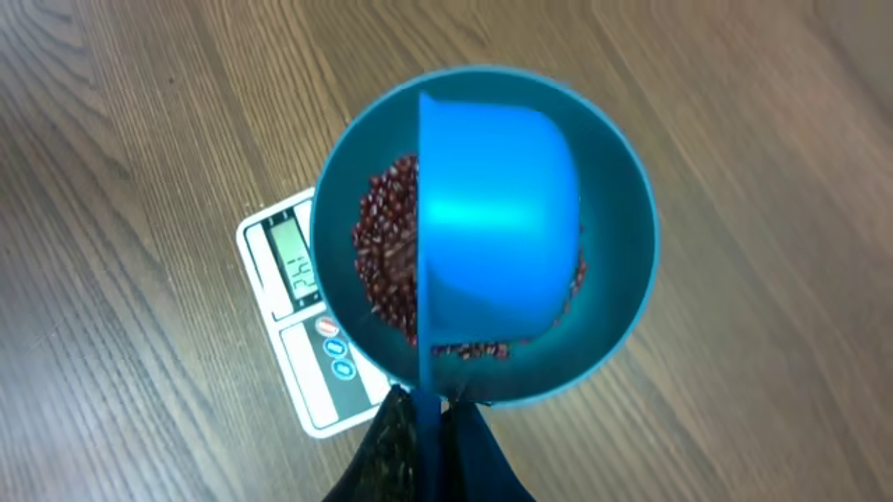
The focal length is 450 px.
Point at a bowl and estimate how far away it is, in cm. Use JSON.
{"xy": [550, 363], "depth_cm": 23.4}
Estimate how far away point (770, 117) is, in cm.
34.3
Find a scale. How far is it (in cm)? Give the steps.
Pixel: (336, 384)
Endpoints: (268, 208), (353, 424)
Apparent size = sqrt((353 - 268)^2 + (424 - 208)^2) = 232 px
Physical size: about 15.3 cm
Depth = focal length * physical size / apparent size = 450 * 15.3 / 232 = 29.7 cm
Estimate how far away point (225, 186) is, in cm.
32.6
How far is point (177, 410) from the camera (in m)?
0.296
